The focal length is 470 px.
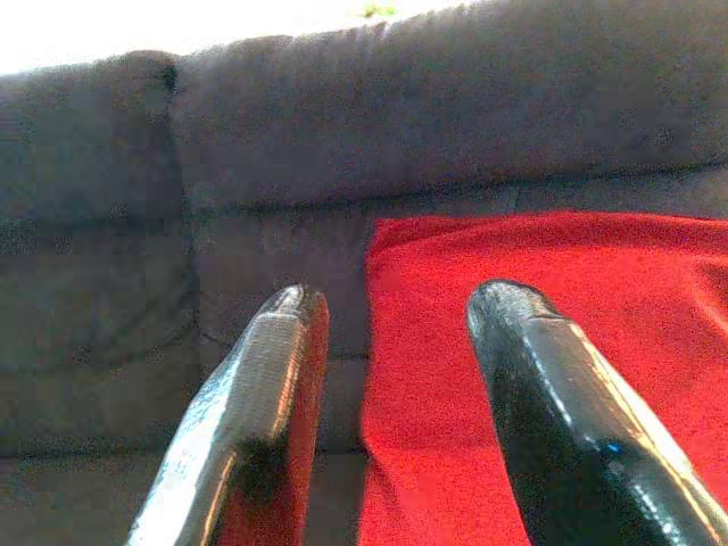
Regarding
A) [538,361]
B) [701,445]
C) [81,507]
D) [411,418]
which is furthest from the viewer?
[81,507]

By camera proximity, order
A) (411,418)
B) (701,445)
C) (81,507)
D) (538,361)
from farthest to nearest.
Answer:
(81,507) → (411,418) → (701,445) → (538,361)

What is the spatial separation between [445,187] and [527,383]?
464mm

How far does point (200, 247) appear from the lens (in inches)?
22.57

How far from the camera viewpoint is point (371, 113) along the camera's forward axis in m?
0.486

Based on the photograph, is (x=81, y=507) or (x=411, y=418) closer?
(x=411, y=418)

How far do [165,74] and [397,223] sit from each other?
324 mm

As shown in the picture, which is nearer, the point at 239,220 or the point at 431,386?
the point at 431,386

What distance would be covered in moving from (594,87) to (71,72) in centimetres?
57.7

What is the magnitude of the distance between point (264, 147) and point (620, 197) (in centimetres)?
38.7

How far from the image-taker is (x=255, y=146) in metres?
0.516

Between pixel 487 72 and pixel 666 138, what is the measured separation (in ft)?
0.637

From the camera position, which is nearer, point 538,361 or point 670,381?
point 538,361

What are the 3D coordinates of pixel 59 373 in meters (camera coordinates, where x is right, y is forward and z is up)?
(-0.392, 0.583, -0.129)

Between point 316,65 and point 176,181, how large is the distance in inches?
8.52

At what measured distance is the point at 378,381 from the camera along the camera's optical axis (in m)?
0.454

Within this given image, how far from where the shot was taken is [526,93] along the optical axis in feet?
1.520

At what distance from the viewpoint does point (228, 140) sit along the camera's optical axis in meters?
0.520

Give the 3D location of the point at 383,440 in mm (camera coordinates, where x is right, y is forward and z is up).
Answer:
(14, 421, -154)

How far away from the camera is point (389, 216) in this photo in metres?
0.525

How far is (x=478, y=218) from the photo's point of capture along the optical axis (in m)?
0.498

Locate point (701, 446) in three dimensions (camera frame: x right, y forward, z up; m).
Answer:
(0.241, 0.332, -0.126)

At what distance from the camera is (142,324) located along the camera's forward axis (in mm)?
580
